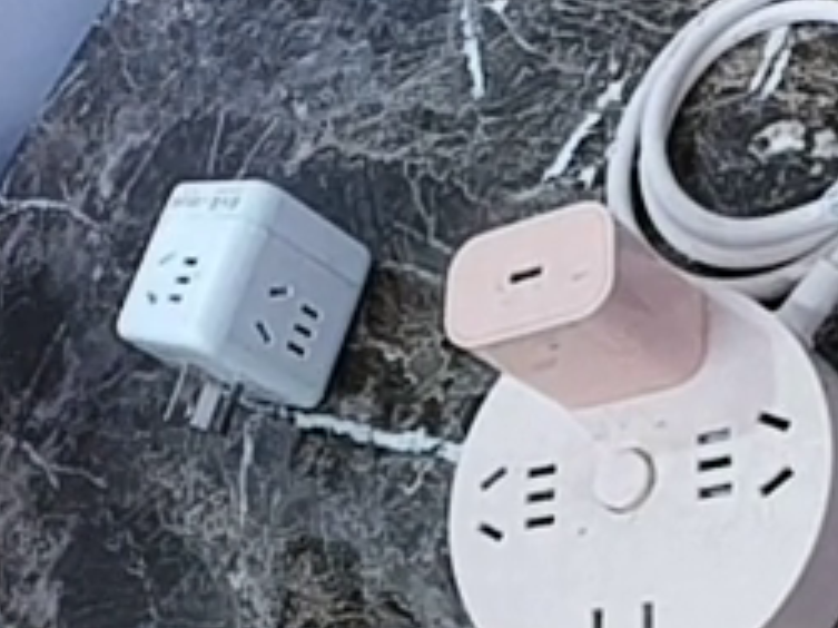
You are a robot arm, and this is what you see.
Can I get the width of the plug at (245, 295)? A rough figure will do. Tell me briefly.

Measured across, the plug at (245, 295) comes to 0.07 m.

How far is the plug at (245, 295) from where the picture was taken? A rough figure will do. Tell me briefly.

The estimated depth of the plug at (245, 295) from the camera is 0.34 m.

